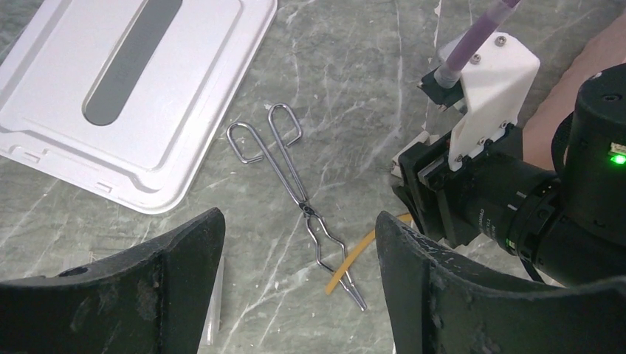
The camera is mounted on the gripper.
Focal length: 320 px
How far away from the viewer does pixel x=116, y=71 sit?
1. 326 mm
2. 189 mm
1

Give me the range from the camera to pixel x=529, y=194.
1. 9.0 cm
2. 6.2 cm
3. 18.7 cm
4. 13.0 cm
3

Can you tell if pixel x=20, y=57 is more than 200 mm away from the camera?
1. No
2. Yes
2

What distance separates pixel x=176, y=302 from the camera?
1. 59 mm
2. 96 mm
2

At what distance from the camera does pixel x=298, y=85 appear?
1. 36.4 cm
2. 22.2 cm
1

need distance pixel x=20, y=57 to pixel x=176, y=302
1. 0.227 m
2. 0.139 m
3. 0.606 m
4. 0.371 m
4

